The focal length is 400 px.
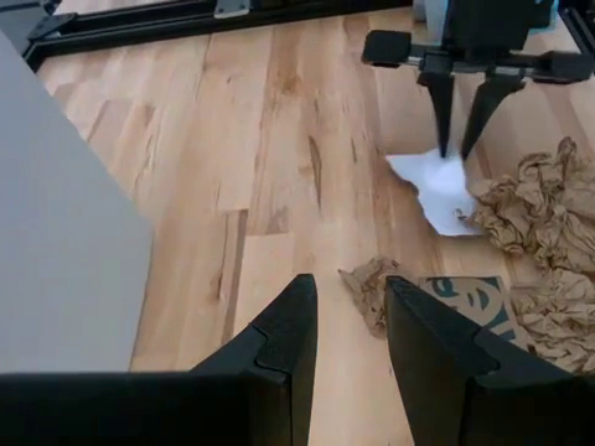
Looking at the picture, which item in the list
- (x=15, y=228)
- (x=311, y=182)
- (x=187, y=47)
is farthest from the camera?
(x=187, y=47)

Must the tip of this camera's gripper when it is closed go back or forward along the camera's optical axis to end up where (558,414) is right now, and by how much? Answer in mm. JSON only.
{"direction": "back", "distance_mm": 68}

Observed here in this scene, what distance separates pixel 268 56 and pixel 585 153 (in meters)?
0.39

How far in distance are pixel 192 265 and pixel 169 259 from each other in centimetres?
2.6

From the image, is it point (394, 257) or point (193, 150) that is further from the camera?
point (193, 150)

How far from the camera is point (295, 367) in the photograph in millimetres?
64

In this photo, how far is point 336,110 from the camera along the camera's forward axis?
450 millimetres

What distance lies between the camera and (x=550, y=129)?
0.38 meters

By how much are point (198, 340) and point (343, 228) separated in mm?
155

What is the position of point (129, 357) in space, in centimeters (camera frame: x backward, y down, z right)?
(-33.0, 10.9, -13.5)

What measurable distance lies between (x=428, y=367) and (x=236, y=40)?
0.58m

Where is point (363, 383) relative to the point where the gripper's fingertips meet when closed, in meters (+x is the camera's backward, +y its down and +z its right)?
(-0.177, 0.096, 0.032)

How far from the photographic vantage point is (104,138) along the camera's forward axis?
1.642ft

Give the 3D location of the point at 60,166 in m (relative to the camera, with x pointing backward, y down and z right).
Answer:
(-0.271, -0.037, -0.155)

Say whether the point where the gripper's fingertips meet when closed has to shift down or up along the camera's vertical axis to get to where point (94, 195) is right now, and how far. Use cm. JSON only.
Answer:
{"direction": "up", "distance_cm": 4.1}

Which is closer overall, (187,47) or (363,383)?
(363,383)

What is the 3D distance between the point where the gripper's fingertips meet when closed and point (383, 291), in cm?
22.0

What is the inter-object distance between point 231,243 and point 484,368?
33.0 centimetres

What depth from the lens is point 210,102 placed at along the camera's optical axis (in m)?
0.50

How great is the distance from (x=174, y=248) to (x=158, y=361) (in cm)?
10.6

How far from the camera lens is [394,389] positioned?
280 millimetres

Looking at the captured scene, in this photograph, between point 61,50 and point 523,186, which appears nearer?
point 523,186

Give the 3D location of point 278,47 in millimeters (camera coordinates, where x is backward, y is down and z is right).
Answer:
(-541, -235, -25)

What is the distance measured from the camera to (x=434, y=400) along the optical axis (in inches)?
2.83

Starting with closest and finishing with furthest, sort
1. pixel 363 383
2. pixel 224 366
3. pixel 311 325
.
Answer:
pixel 224 366, pixel 311 325, pixel 363 383

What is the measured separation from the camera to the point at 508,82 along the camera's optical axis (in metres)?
0.32

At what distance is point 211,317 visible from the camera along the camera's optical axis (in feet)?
1.11
